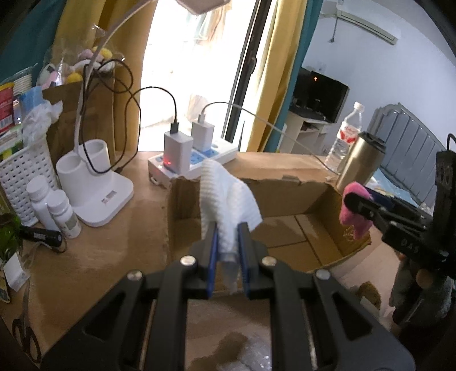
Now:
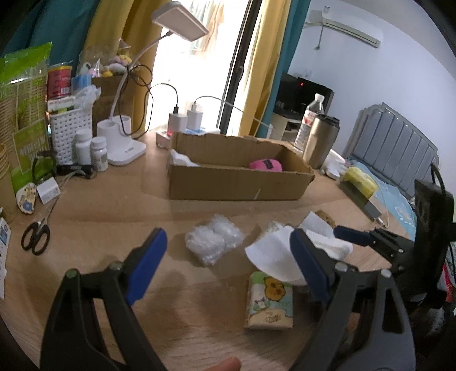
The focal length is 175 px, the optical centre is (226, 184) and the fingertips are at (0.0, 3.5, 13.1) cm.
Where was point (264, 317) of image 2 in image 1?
out of view
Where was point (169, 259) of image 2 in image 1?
out of view
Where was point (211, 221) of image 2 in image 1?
[244, 351]
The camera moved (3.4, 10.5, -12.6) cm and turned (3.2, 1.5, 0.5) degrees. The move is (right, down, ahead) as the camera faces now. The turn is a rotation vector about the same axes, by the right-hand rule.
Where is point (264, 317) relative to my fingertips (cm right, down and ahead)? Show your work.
Same point in image 1: out of view, so can't triangulate
Estimated depth ≈ 12.7 cm
Right of the camera ≈ 3.5 cm
Down from the camera ≈ 12.4 cm
Offset = (right, down, depth) - fingertips = (3.5, 12.4, 12.7) - (0.0, 3.5, 13.1) = (3.5, 8.9, -0.4) cm
Would closing now pinch that exact spot? no
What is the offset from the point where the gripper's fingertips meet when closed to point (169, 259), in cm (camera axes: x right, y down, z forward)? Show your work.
Same point in image 1: out of view, so can't triangulate
Estimated depth ≈ 18.2 cm
Right of the camera ≈ -6.7 cm
Down from the camera ≈ 8.7 cm
Offset = (right, down, depth) - fingertips = (-6.7, 8.7, 18.2) - (0.0, 3.5, 13.1) = (-6.7, 5.2, 5.1) cm
Would closing now pinch that exact spot? no
